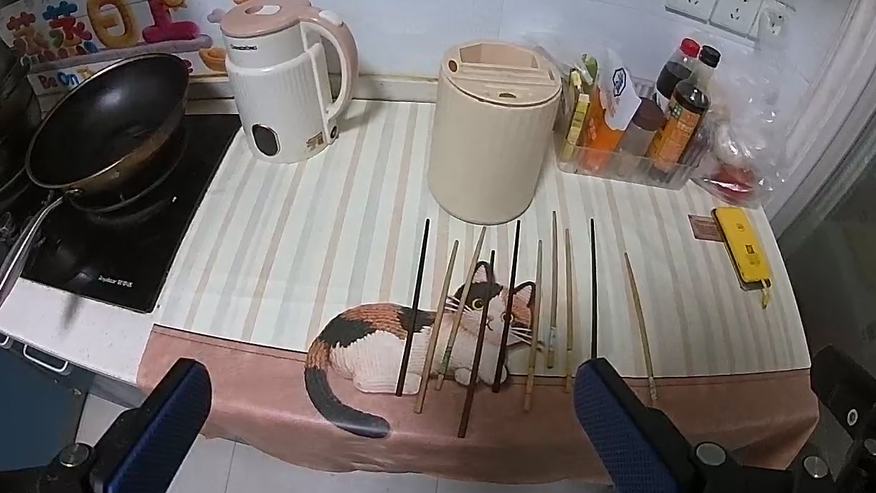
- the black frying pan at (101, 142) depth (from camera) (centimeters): 63
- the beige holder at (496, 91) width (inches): 5
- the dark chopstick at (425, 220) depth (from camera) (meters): 0.59
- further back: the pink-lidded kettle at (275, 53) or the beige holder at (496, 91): pink-lidded kettle
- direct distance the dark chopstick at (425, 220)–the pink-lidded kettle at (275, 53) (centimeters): 30
